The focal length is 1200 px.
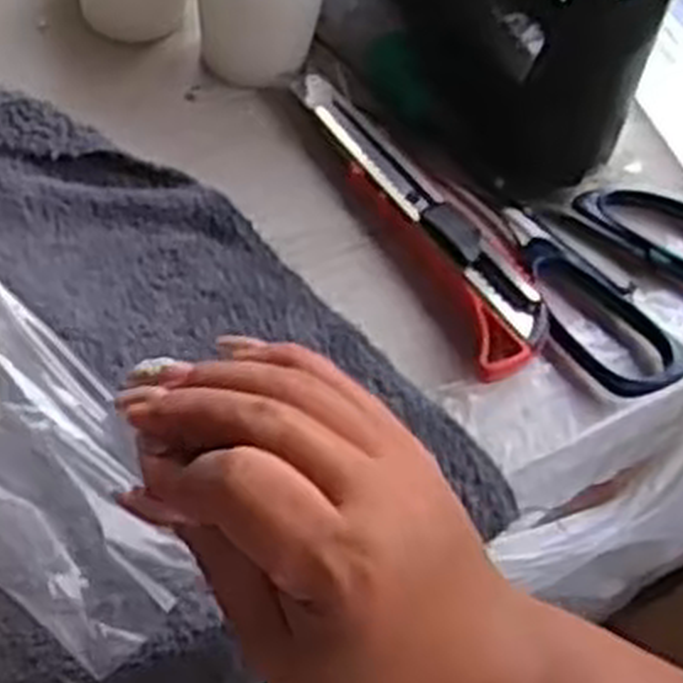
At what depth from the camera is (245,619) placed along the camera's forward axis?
32.5cm

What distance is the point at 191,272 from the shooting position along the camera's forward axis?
0.47 metres

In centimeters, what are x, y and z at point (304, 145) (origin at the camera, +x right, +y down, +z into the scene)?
(-1.6, -8.3, 51.3)

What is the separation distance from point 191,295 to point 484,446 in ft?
0.40

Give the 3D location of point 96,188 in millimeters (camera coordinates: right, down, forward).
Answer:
(-99, -62, 479)

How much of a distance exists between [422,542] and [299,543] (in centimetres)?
3.6

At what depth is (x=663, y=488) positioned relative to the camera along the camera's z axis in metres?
0.53

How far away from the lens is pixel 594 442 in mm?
468

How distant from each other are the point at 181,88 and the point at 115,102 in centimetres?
3.1

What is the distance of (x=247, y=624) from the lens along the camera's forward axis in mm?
325

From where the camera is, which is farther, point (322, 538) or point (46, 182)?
point (46, 182)

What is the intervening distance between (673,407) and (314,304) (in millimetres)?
142

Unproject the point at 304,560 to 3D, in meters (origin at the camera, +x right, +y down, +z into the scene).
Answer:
(-0.010, 0.054, 0.299)

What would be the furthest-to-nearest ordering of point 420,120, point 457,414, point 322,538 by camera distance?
point 420,120
point 457,414
point 322,538

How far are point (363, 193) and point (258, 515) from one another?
0.728ft

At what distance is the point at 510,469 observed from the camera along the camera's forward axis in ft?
1.46

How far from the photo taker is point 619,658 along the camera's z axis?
0.36 meters

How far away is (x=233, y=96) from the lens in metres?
0.53

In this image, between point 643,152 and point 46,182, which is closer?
point 46,182

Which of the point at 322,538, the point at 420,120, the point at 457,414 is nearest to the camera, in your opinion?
the point at 322,538

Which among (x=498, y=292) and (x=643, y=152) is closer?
(x=498, y=292)

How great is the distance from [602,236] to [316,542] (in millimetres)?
249

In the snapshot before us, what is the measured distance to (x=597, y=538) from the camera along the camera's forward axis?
19.48 inches
